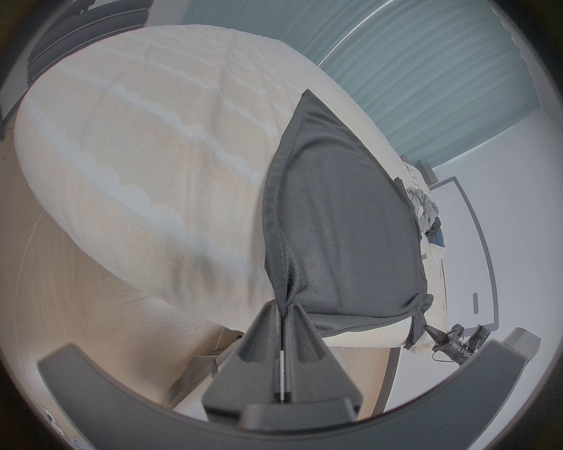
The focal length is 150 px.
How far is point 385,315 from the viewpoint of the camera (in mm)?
176

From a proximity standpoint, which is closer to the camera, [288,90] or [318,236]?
[318,236]

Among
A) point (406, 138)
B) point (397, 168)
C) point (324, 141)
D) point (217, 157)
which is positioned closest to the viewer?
point (217, 157)

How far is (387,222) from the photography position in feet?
0.860

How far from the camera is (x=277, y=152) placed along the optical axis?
15.8 centimetres

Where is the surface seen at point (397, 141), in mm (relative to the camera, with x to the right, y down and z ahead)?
(1301, -925, 1302)

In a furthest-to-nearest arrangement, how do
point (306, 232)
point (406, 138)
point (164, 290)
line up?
point (406, 138)
point (306, 232)
point (164, 290)

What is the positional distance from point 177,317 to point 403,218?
0.709 m

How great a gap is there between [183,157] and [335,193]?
0.178 meters

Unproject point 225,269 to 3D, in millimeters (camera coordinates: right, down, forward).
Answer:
(-38, 31, 100)

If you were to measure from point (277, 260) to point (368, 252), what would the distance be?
15.4cm

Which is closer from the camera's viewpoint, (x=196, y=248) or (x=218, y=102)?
(x=196, y=248)

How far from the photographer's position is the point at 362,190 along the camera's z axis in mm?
244

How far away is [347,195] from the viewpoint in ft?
0.693

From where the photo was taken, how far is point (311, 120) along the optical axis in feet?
0.768

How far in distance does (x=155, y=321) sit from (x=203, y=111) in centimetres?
53.6

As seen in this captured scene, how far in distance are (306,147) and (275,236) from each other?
0.144 meters

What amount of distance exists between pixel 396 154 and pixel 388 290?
1420 millimetres

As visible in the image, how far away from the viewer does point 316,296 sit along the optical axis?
0.422 feet

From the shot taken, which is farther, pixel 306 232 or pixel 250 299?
pixel 306 232

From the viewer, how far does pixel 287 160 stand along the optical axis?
0.158m

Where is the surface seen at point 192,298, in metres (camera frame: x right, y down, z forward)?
(-0.060, 0.051, 0.090)

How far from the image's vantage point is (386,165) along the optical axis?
1.690 feet
